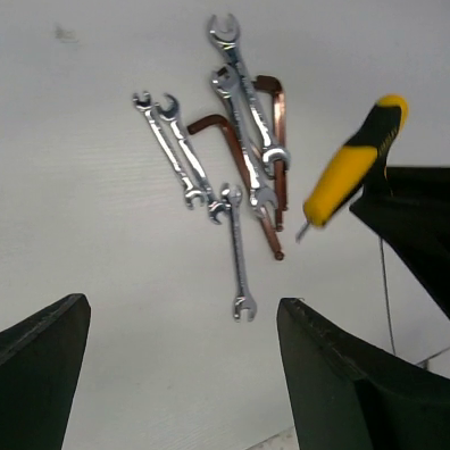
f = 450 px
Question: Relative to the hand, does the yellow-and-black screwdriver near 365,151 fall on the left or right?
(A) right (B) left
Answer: (A)

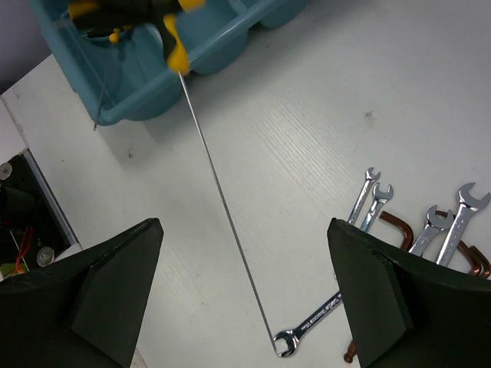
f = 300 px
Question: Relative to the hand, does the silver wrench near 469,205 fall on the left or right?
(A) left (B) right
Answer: (B)

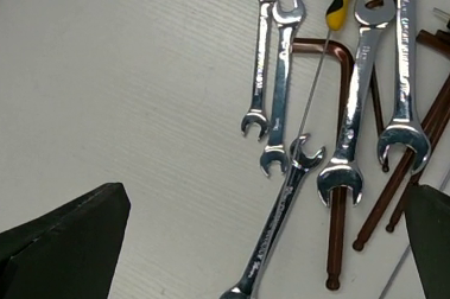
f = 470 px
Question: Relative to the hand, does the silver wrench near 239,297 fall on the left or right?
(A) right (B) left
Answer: (B)

